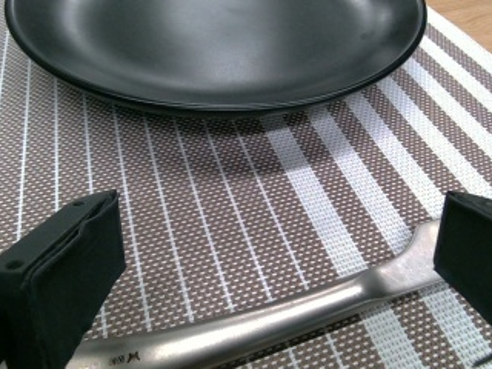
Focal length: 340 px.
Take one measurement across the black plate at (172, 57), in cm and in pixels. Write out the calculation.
Real size ≈ 15.4 cm
Edge pixels: (31, 57), (406, 57)
Apparent size = 406 - 31 = 375 px
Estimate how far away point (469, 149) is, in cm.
14.9
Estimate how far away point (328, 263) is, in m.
0.12
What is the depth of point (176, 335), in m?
0.10
